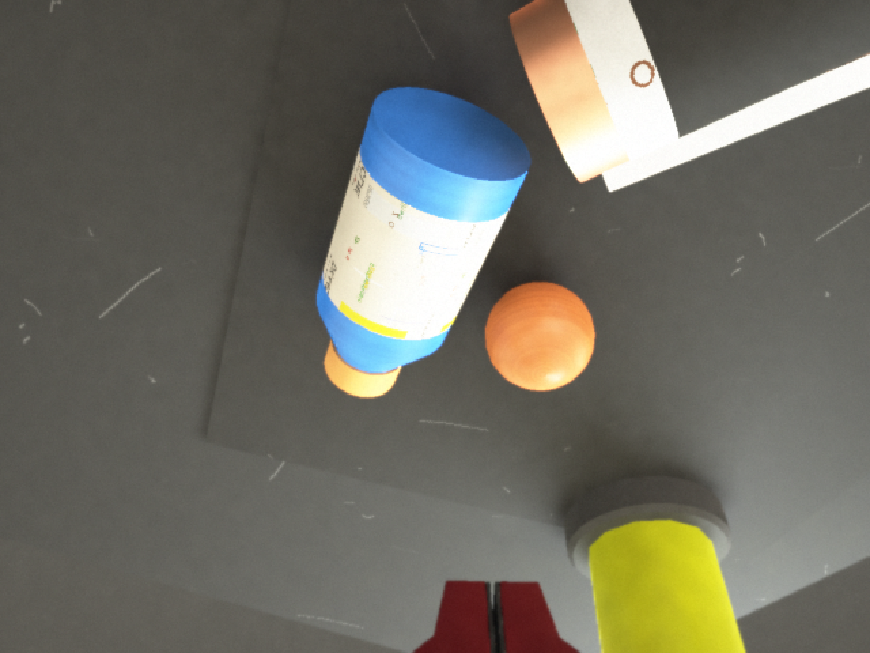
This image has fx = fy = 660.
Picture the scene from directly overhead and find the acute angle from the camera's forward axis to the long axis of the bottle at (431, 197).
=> Roughly 17°.
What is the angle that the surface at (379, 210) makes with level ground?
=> Roughly 36°.
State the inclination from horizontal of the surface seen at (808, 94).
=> Roughly 0°.
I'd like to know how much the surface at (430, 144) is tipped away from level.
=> Roughly 90°.
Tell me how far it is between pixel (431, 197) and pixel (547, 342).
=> Roughly 8.0 cm.
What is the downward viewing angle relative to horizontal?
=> Roughly 48°.
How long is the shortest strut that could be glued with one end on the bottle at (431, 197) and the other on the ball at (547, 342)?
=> Roughly 1.6 cm.
